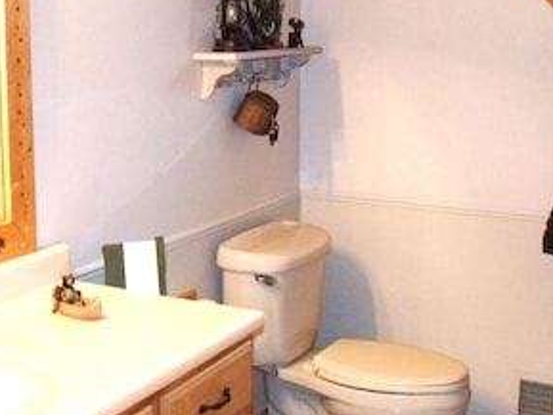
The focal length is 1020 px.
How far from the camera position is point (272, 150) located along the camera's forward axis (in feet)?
11.3

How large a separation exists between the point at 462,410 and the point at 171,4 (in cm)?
145

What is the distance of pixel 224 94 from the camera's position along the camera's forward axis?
3.12 meters

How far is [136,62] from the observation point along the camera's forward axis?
2659mm

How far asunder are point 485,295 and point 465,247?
6.8 inches

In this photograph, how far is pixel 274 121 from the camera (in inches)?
127

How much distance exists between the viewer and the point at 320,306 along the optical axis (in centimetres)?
331

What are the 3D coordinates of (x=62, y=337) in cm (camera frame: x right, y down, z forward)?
(-42, 26, 199)

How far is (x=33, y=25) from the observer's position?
2275mm

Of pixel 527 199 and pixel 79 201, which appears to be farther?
pixel 527 199

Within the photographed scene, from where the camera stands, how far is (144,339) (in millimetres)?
1992

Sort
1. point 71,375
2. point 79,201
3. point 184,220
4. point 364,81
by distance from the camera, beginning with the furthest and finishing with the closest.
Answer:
1. point 364,81
2. point 184,220
3. point 79,201
4. point 71,375

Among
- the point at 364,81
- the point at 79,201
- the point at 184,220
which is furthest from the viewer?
the point at 364,81

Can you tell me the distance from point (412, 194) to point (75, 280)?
1514mm

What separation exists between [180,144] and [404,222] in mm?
980

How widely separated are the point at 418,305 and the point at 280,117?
0.81m

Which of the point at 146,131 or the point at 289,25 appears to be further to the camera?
the point at 289,25

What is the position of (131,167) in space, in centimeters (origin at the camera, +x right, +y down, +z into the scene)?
(-39, -11, 269)

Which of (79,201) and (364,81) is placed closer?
(79,201)

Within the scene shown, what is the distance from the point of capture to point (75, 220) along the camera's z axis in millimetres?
2489

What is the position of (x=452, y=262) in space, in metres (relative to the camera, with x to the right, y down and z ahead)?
(0.59, 0.19, 3.50)

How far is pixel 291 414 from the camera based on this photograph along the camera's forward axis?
3.28m

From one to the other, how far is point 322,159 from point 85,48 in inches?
53.6
